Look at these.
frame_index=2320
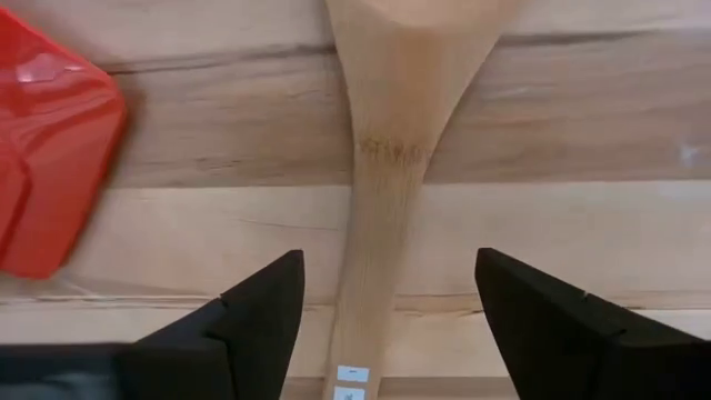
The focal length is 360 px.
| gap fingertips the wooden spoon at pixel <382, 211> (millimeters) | 22 |
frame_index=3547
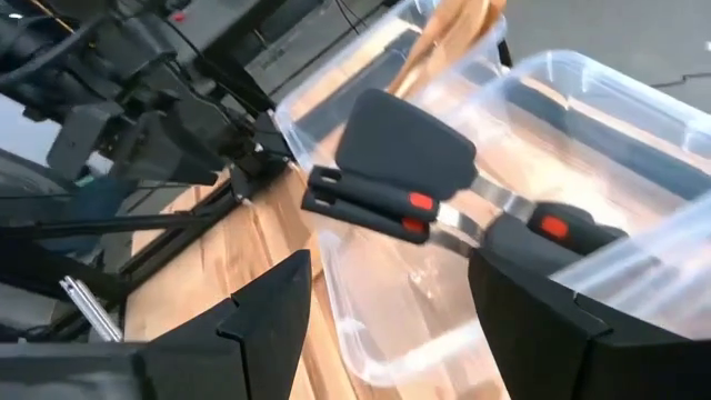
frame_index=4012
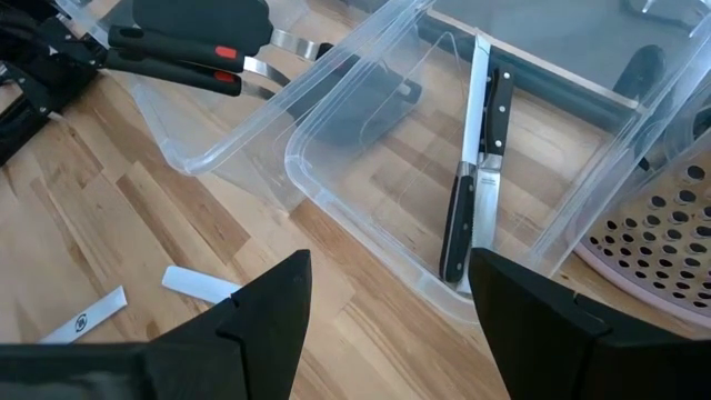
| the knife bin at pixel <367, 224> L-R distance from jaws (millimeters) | 7 to the left |
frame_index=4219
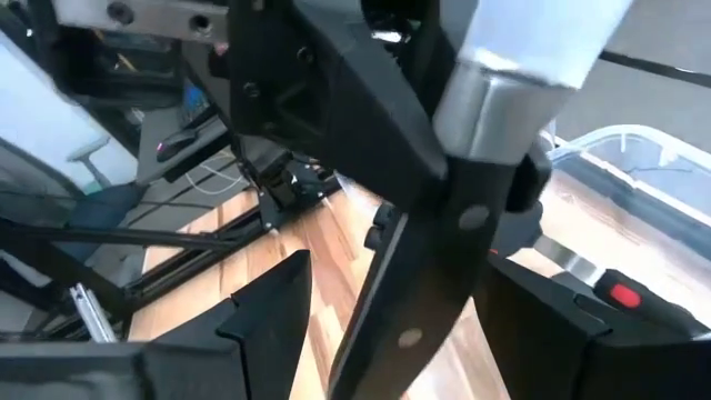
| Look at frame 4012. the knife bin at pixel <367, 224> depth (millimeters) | 230 |
